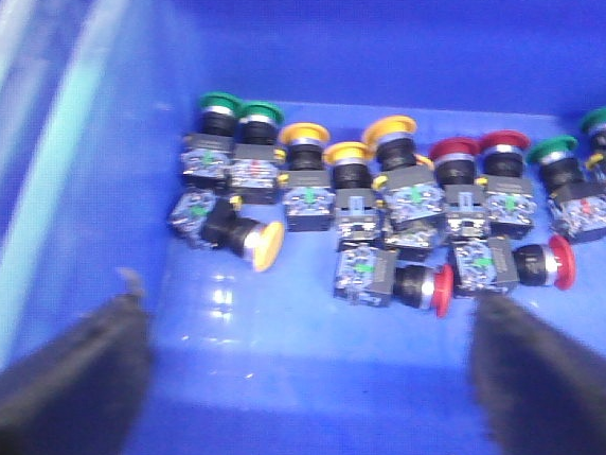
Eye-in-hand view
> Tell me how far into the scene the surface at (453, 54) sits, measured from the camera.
about 38.6cm
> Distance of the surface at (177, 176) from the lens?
about 38.8cm
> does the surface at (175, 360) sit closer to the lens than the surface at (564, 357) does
no
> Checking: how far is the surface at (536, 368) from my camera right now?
about 7.9cm
